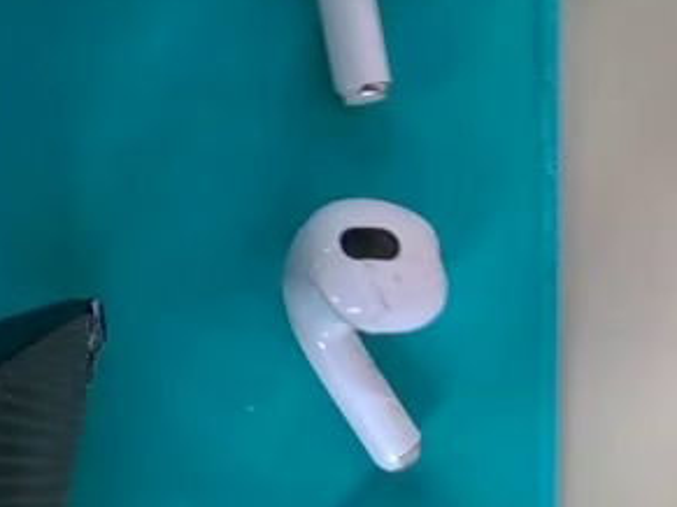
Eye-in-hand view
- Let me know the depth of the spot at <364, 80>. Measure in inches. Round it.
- 4 inches
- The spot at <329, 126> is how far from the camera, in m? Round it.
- 0.12 metres
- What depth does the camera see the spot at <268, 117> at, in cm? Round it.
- 12 centimetres
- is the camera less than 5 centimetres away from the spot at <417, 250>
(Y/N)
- N
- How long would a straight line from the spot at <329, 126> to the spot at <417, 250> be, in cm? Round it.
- 2 centimetres
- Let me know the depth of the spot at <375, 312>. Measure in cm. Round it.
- 11 centimetres
